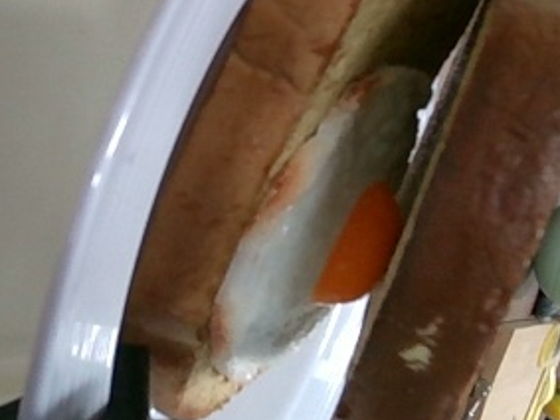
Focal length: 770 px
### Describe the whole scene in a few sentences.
A white dish with a shiny rim holds thick pieces of brown-crusted bread, with what looks like a fried egg with an orange yolk tucked between them. A dark gripper tip shows at the lower left, next to the bread. At the right edge there is part of a rounded green object and some yellow and tan items.

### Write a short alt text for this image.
A fried egg with an orange yolk sits between pieces of brown bread on a white dish.

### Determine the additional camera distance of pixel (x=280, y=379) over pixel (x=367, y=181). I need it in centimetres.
9.9 centimeters

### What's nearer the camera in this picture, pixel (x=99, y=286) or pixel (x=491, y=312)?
Pixel (x=99, y=286)

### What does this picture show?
It shows a close view of bread and what looks like a fried egg on a white plate, seen from a robot's wrist or a hand-held gripper.

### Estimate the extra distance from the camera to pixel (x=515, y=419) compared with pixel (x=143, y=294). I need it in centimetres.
87.3 centimeters

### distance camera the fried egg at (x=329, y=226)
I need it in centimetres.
18.2 centimeters

